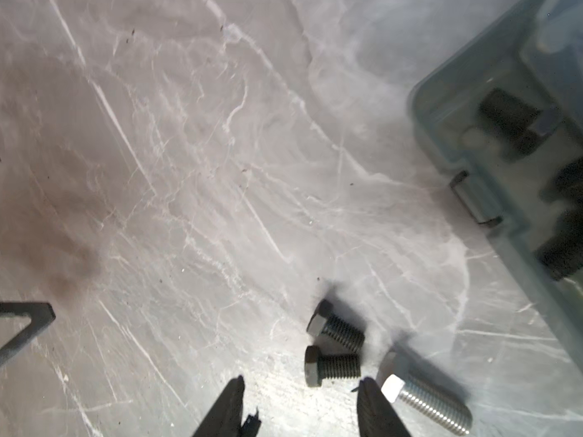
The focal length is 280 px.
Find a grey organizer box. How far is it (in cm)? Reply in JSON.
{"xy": [569, 51], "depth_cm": 12.7}
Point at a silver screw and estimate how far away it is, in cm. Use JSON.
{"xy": [405, 386], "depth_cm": 15.5}
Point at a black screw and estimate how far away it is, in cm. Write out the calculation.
Pixel: (327, 324)
Edge pixels: (313, 314), (363, 341)
Apparent size = sqrt((363 - 313)^2 + (341 - 314)^2) = 57 px
Physical size ≈ 3.4 cm
Depth = focal length * physical size / apparent size = 280 * 3.4 / 57 = 16.7 cm
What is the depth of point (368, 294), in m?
0.180
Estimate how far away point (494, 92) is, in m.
0.138
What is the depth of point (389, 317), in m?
0.176
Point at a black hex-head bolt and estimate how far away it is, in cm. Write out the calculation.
Pixel: (322, 367)
Edge pixels: (304, 366), (359, 366)
Apparent size = 359 - 304 = 55 px
Physical size ≈ 3.4 cm
Depth = focal length * physical size / apparent size = 280 * 3.4 / 55 = 17.3 cm
